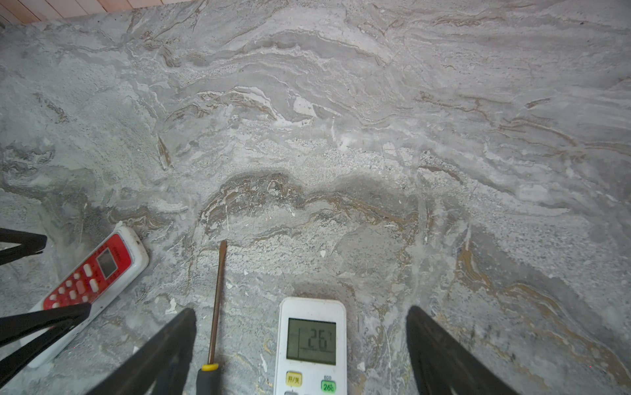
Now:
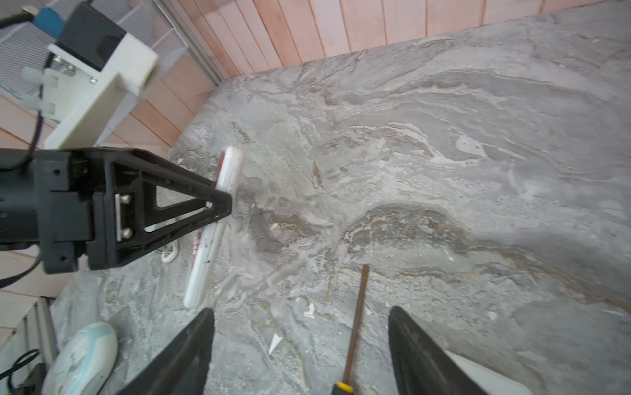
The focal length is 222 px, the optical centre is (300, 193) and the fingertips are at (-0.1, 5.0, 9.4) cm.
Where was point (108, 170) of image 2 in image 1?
out of view
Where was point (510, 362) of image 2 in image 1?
[335, 285]
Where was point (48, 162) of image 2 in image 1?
out of view
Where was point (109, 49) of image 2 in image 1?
out of view
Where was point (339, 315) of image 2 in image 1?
[202, 300]
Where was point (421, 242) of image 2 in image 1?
[270, 205]
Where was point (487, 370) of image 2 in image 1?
[317, 301]
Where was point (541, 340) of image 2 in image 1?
[352, 260]
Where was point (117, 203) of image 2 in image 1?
out of view
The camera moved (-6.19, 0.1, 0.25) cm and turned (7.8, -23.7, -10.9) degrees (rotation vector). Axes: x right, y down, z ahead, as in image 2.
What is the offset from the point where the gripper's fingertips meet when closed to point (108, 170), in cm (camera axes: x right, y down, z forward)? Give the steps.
Same point in image 1: out of view, so can't triangulate
Depth by eye: about 13.0 cm
Right of the camera = (x - centre x) * depth / focal length = (108 - 300) * 13.0 / 222 = -11.2 cm
Down from the camera = (y - centre y) * depth / focal length = (170 - 193) * 13.0 / 222 = -1.3 cm
From the fingertips = (right, down, depth) - fingertips = (-11.2, -1.3, 13.0) - (-0.1, 5.0, 9.4) = (-11.1, -6.3, 3.6) cm
Between the fingers? no
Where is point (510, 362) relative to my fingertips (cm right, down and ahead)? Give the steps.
Same point in image 1: (335, 285)
Lens distortion: small
Without the rotation = (335, 285) rotated by (-7.8, 23.7, 10.9) degrees = (421, 358)
Shift in x = 421 - 510 = -89 px
Pixels from centre = 421 - 300 = 121 px
Depth = (focal length * move right - pixels from centre * move ahead) / shift = (222 * (-6.19) - 121 * 0.25) / (-89) = (-1374.18 - 30.25) / (-89) = -1404.43 / (-89) = 15.8 cm
Right of the camera: about 15.1 cm
Down from the camera: about 11.3 cm
From the fingertips = (right, down, depth) - fingertips = (15.1, 11.3, 15.8) - (-0.1, 5.0, 9.4) = (15.2, 6.3, 6.4) cm
Between the fingers? no
